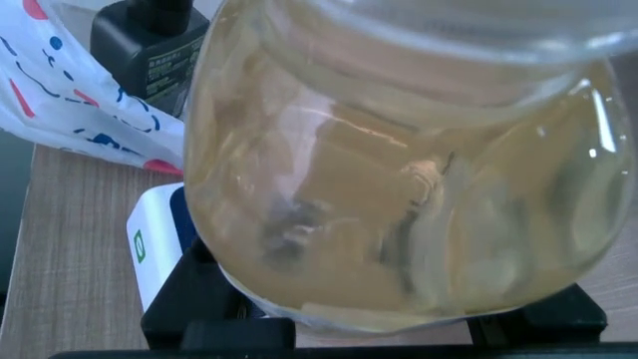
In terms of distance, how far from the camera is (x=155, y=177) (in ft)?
0.816

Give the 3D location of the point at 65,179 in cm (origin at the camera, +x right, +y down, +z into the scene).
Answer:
(-17.3, 0.1, 22.1)

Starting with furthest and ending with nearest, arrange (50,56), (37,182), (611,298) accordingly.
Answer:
(611,298)
(37,182)
(50,56)

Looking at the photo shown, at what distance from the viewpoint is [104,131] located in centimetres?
21.1

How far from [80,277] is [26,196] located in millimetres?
64

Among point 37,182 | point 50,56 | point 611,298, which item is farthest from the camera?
point 611,298

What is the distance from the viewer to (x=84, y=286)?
19.8cm

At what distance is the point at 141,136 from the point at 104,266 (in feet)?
0.287

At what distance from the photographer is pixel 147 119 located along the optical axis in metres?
0.182

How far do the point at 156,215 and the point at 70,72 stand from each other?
0.088m

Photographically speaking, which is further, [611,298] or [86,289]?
[611,298]

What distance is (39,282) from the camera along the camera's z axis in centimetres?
18.9

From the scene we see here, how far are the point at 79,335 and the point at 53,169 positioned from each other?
11.2 cm

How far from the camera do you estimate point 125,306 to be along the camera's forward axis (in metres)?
0.203

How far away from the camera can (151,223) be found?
186 mm

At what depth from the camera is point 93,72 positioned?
0.553 ft

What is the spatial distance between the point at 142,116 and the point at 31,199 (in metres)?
0.102

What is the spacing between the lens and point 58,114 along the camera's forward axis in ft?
0.663

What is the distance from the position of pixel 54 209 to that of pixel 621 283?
53.9 centimetres

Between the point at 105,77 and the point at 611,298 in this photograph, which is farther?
the point at 611,298

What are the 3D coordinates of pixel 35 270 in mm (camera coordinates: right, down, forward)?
(-167, 55, 191)

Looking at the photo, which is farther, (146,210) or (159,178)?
(159,178)

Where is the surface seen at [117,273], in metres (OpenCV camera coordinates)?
(-0.130, 0.062, 0.209)
